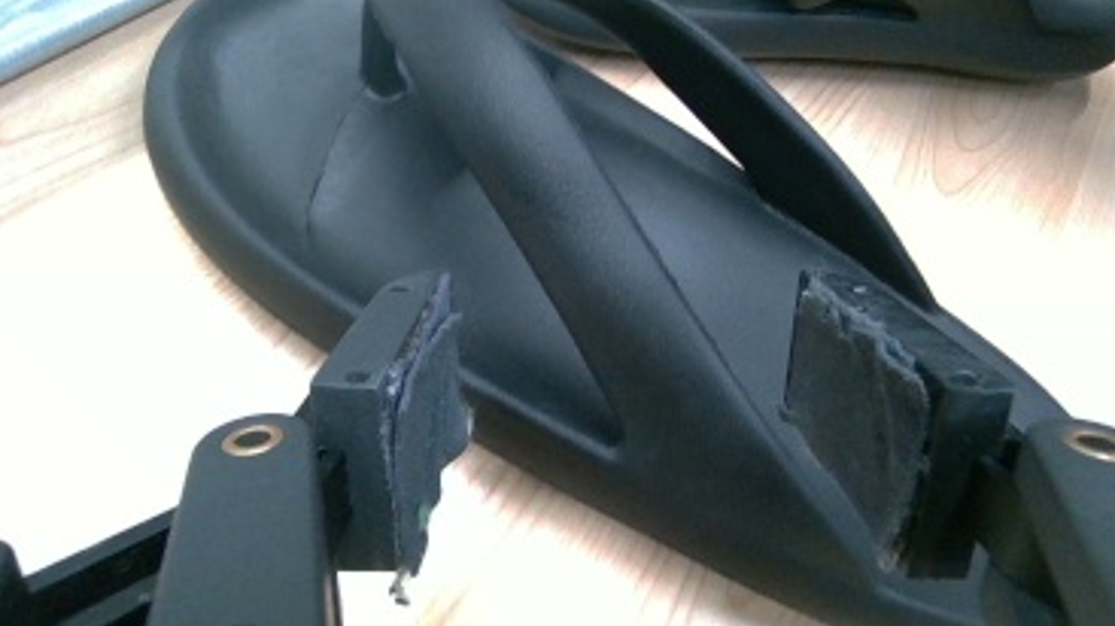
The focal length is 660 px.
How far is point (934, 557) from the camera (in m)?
0.079
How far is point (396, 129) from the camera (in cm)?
18.1
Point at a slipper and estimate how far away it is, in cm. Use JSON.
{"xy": [381, 144], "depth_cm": 17.8}
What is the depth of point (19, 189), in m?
0.167
